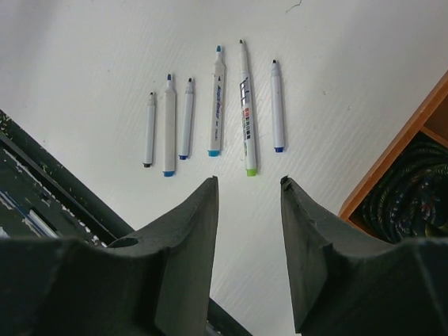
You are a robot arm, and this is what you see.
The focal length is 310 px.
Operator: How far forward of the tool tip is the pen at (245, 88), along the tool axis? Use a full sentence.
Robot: Along the gripper's pointing direction, the pen at (245, 88) lies ahead of the fingertips by 15.1 centimeters.
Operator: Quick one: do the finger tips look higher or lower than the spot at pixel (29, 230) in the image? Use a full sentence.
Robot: In the image, the finger tips appear higher than the spot at pixel (29, 230).
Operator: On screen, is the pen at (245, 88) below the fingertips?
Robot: No.
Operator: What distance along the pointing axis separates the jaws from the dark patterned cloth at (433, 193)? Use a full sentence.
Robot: The approach depth from the fingertips to the dark patterned cloth at (433, 193) is about 1.5 centimeters.
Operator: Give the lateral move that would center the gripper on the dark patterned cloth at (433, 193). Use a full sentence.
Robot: Seen from the wrist camera, the dark patterned cloth at (433, 193) is offset from the fingertips by 11.3 centimeters to the right.
